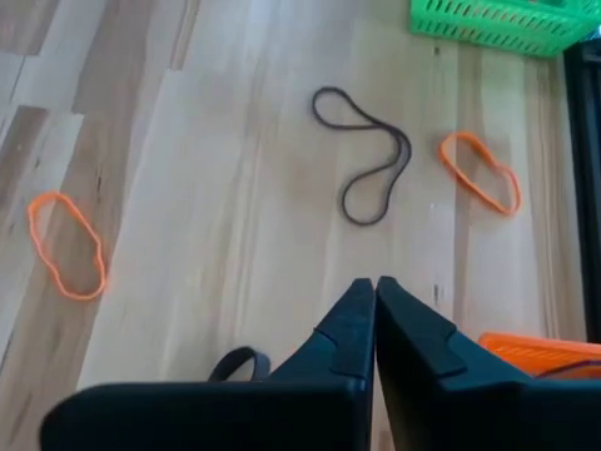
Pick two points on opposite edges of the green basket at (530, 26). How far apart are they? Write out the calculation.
Physical span ≈ 13.5 cm
Edges: (411, 28), (596, 28)
Apparent span = 596 - 411 = 185 px
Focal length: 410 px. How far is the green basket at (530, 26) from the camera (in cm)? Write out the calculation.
Distance = focal length · physical span / apparent span = 410 · 13.5 / 185 = 29.9 cm
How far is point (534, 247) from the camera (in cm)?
29.0
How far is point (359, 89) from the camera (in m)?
0.311
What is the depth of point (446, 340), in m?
0.070
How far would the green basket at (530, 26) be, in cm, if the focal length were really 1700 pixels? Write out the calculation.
Distance = focal length · physical span / apparent span = 1700 · 13.5 / 185 = 124.1 cm
